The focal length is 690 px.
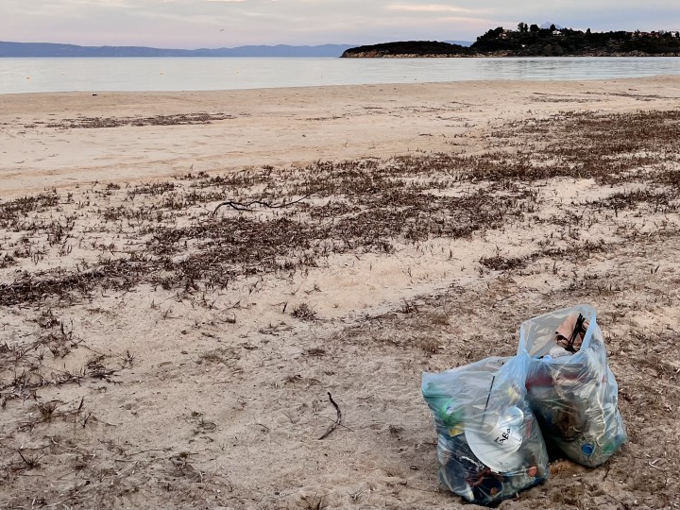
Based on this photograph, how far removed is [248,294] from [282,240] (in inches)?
64.3

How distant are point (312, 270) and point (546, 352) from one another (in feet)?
9.72

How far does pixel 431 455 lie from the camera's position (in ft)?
12.1

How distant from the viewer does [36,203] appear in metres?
9.46

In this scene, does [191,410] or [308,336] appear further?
[308,336]

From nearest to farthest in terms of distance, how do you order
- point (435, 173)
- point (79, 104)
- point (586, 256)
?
1. point (586, 256)
2. point (435, 173)
3. point (79, 104)

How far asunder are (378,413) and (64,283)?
3.41 m

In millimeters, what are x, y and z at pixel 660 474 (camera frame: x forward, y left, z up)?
(3418, -1629, -1116)

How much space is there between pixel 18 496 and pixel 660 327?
14.6ft

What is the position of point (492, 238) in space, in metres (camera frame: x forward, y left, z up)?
(7.38, -1.65, 0.18)

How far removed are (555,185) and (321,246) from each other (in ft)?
14.8

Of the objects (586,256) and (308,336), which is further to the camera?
(586,256)

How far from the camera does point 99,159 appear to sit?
13722 millimetres

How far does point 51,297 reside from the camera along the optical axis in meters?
5.89

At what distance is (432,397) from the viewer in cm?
333

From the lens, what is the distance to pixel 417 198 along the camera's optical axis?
30.8ft

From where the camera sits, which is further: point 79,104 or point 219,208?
point 79,104

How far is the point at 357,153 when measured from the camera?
14.4 m

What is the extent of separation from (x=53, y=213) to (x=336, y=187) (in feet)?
12.8

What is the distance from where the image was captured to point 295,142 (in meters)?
16.5

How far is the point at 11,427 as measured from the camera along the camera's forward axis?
3.96 m

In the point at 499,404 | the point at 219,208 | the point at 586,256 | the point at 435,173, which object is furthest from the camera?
the point at 435,173

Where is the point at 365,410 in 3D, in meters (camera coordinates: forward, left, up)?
(4.17, -0.15, -0.94)
